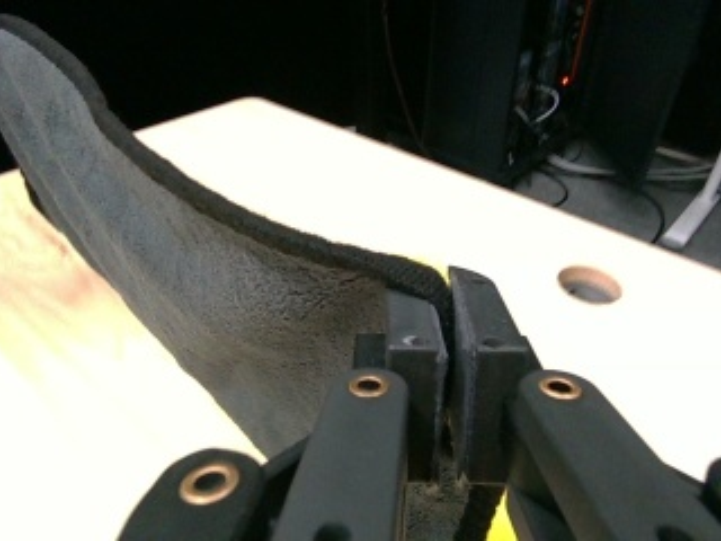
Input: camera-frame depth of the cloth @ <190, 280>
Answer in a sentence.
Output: The cloth @ <190, 280> appears at a camera distance of 0.176 m.
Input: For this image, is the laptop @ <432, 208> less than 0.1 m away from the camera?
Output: I don't see the laptop anywhere in the frame.
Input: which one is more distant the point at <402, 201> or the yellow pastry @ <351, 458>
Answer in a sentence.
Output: I can't see the yellow pastry here.
